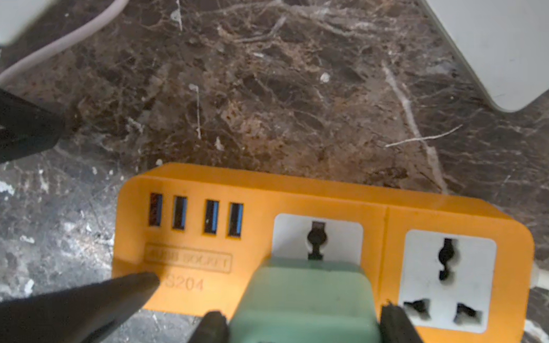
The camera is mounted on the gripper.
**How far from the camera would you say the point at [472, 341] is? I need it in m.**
~0.137 metres.

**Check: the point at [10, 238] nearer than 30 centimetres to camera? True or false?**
True.

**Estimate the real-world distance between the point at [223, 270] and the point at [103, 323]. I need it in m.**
~0.042 metres.

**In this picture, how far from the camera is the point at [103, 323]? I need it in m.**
~0.115 metres.

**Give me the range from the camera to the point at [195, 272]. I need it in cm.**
~14.5 centimetres.

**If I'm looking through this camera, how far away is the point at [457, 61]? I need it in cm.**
~15.0 centimetres.

